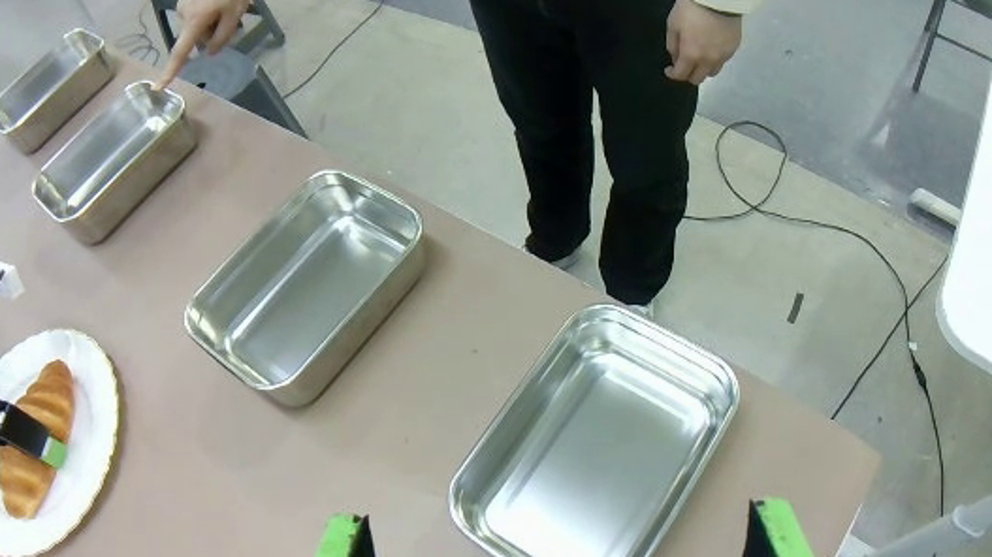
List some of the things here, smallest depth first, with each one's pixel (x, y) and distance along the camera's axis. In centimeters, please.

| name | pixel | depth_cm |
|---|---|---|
| shallow metal tray | [304, 294] | 55.9 |
| shallow metal tray | [100, 175] | 66.3 |
| gray stool | [228, 74] | 143.0 |

